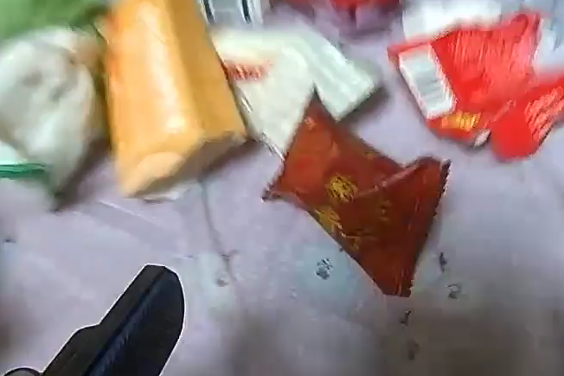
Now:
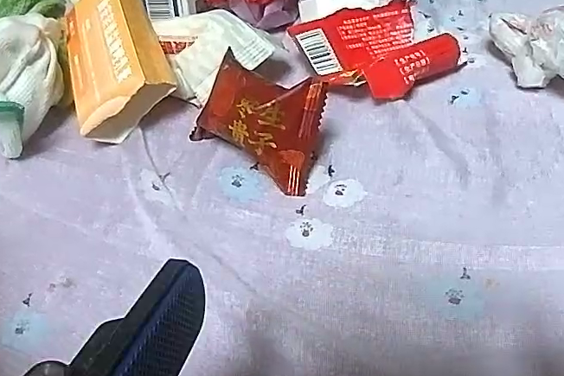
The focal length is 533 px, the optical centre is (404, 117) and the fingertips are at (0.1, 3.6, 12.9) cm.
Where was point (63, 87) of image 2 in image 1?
[103, 122]
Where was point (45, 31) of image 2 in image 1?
[76, 54]
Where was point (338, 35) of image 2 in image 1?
[450, 61]
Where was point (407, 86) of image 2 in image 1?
[537, 142]
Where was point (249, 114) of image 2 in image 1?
[342, 201]
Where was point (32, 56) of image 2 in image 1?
[60, 90]
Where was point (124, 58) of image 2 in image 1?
[176, 99]
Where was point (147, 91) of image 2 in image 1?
[205, 146]
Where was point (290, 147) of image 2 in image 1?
[394, 242]
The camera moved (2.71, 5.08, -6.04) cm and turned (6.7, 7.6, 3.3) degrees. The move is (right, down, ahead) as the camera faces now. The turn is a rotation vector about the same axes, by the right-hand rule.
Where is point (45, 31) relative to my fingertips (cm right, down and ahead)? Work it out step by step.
Same point in image 1: (76, 54)
Lens distortion: too large to triangulate
Depth by eye ≈ 24.2 cm
Right of the camera ≈ -19.8 cm
Down from the camera ≈ -4.7 cm
Offset = (right, down, depth) − fingertips = (-19.8, -4.7, 24.2) − (0.1, 3.6, 12.9) = (-19.9, -8.3, 11.3) cm
Between the fingers? no
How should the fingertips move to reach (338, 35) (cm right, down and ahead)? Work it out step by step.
Same point in image 1: (450, 61)
Lens distortion: small
Without the rotation = (450, 61) rotated by (-6.7, -7.6, -3.3) degrees = (378, 123)
Parallax in y = 123 − 35 = 88 px
Pixels from centre = 123 − 117 = 6 px
Depth = (focal length × move down − pixels from centre × move ahead) / parallax = (533 × 5.08 − 6 × (-6.04)) / 88 = (2707.64 − (-36.24)) / 88 = 2743.88 / 88 = 31.2 cm
Right of the camera = (x − centre x) × depth / focal length = (338 − 404) × 31.2 / 533 = -3.9 cm
Down from the camera = (y − centre y) × depth / focal length = (35 − 117) × 31.2 / 533 = -4.8 cm
Offset = (right, down, depth) − fingertips = (-3.9, -4.8, 31.2) − (0.1, 3.6, 12.9) = (-4.0, -8.4, 18.3) cm
Between the fingers? no
